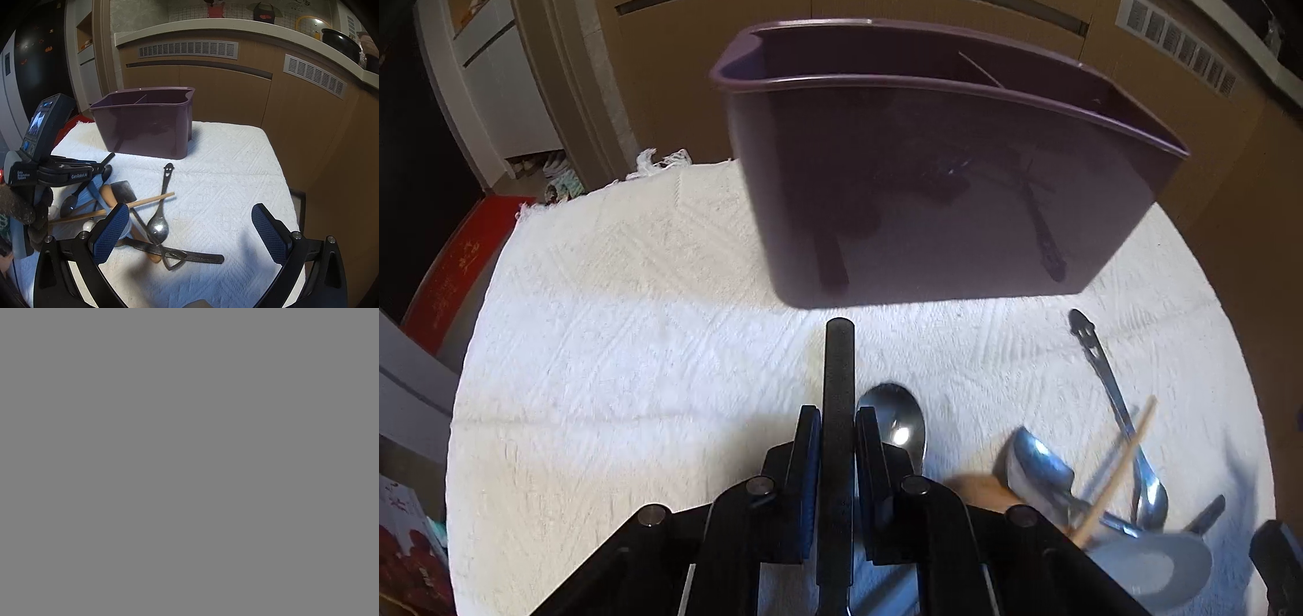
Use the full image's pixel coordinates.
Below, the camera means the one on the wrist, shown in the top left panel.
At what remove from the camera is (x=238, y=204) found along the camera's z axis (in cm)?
19.6

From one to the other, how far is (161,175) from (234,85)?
541mm

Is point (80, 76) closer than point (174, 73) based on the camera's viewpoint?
No

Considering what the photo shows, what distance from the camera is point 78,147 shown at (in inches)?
11.75

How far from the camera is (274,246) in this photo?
66 mm

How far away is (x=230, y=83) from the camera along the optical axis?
1.849ft

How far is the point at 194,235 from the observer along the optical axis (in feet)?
0.543

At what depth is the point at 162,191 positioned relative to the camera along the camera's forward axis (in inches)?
8.38

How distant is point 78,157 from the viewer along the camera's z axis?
27.1cm

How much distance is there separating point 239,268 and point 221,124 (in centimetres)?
31.4

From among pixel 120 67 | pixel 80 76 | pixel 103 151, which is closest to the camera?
pixel 103 151

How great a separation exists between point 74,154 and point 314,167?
3.171ft

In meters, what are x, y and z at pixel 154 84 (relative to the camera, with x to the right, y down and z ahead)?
(-0.214, -0.459, 0.778)

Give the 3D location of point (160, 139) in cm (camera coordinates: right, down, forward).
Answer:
(-4.8, -3.6, 23.5)

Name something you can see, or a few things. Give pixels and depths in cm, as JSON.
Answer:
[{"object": "white textured cloth", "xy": [225, 179], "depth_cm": 22.8}, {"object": "smiley handle", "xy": [158, 227], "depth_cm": 16.8}, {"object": "flat black-handled utensil", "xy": [201, 257], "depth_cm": 14.2}, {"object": "wooden chopstick", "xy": [147, 201], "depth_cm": 19.0}, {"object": "caddy", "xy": [147, 123], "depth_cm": 21.7}]

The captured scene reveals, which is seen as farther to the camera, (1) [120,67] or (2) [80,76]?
(2) [80,76]

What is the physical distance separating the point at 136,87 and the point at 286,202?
1030 mm

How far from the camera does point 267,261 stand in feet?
0.429
